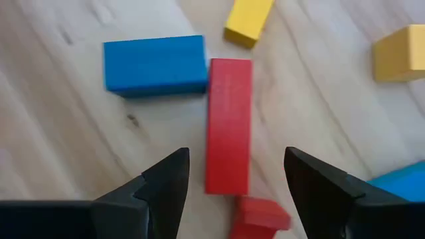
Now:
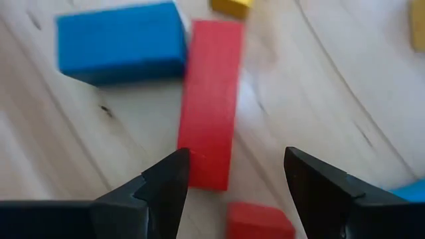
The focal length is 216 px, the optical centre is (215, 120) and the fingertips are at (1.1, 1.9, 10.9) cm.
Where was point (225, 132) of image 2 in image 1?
[242, 146]
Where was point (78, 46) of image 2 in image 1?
[122, 67]
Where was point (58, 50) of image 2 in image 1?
[105, 70]
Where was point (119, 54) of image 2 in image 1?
[157, 76]
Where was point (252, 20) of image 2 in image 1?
[257, 49]
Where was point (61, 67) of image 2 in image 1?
[107, 84]
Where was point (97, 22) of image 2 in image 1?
[139, 48]
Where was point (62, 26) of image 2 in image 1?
[108, 50]
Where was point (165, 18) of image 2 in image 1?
[194, 49]
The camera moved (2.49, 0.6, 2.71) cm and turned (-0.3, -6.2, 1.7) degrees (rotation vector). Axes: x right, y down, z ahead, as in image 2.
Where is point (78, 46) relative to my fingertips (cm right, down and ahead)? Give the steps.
In image 1: (122, 67)
Lens distortion: small
With the camera's turn undone = (122, 67) rotated by (0.3, 6.2, -1.7) degrees = (147, 70)
Disparity in x = 147 - 78 = 69 px
Pixels from centre = 147 - 215 = -68 px
Depth = (focal length * move right - pixels from centre * move ahead) / disparity = (216 * 2.49 - (-68) * 2.71) / 69 = (537.84 - (-184.28)) / 69 = 722.12 / 69 = 10.5 cm
Right of the camera: about -6.8 cm
Down from the camera: about -3.7 cm
Offset = (right, down, depth) - fingertips = (-6.8, -3.7, 10.5) - (1.1, 1.9, 10.9) = (-7.9, -5.6, -0.4) cm
Is that point where the fingertips would close? no
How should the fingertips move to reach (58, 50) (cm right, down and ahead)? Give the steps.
In image 1: (105, 70)
Lens distortion: small
With the camera's turn undone = (105, 70) rotated by (0.3, 6.2, -1.7) degrees = (132, 74)
Disparity in x = 132 - 58 = 74 px
Pixels from centre = 132 - 215 = -83 px
Depth = (focal length * move right - pixels from centre * move ahead) / disparity = (216 * 2.49 - (-83) * 2.71) / 74 = (537.84 - (-224.93)) / 74 = 762.77 / 74 = 10.3 cm
Right of the camera = (x - centre x) * depth / focal length = (58 - 215) * 10.3 / 216 = -7.5 cm
Down from the camera = (y - centre y) * depth / focal length = (50 - 120) * 10.3 / 216 = -3.3 cm
Offset = (right, down, depth) - fingertips = (-7.5, -3.3, 10.3) - (1.1, 1.9, 10.9) = (-8.6, -5.2, -0.6) cm
Is that point where the fingertips would close? no
